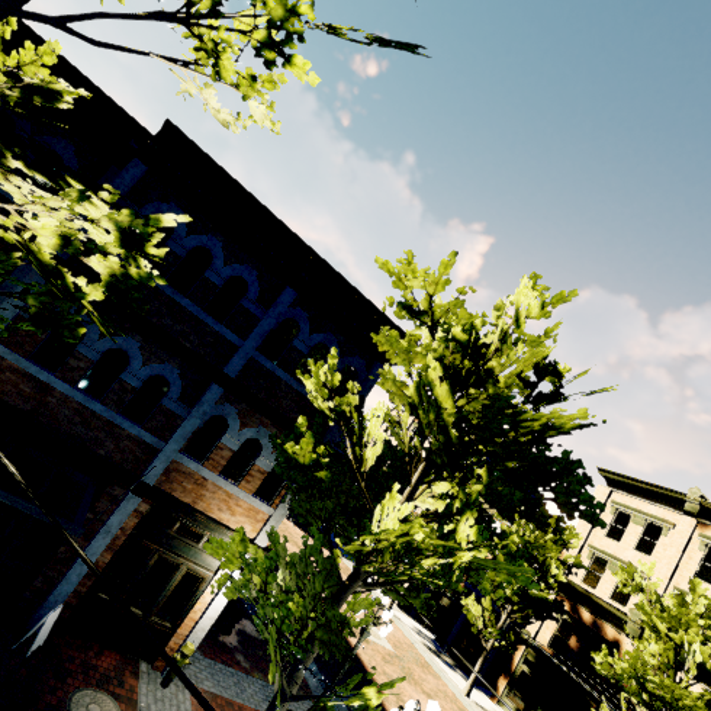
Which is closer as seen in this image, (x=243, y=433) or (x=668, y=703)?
(x=243, y=433)

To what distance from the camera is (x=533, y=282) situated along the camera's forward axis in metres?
6.58

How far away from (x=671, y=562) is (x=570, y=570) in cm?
486

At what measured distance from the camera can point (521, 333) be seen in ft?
22.7

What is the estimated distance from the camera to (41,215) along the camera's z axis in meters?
6.31

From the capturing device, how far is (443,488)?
9.88 metres

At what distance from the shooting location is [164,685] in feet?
32.7

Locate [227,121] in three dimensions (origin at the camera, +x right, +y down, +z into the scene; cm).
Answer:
(-216, -395, 796)

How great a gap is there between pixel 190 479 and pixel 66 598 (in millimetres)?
3202

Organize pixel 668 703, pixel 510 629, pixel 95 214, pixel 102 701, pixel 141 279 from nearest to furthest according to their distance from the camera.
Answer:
pixel 141 279
pixel 95 214
pixel 102 701
pixel 668 703
pixel 510 629

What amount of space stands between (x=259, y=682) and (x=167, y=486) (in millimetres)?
6588

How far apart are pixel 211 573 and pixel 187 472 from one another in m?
2.57

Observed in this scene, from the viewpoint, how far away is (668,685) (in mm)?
16091

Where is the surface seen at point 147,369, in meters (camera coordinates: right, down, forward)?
(-4.46, 0.30, 10.08)

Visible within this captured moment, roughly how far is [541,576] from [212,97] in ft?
84.4

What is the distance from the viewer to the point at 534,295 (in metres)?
6.67

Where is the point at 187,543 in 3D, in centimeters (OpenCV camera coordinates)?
(-382, 431, 1065)

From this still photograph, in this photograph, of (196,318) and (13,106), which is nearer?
(13,106)

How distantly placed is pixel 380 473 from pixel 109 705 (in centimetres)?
657

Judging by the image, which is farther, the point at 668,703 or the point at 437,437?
the point at 668,703

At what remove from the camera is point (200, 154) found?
9.86 metres

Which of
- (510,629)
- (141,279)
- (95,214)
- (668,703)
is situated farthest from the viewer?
(510,629)

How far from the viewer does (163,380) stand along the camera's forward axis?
34.1ft
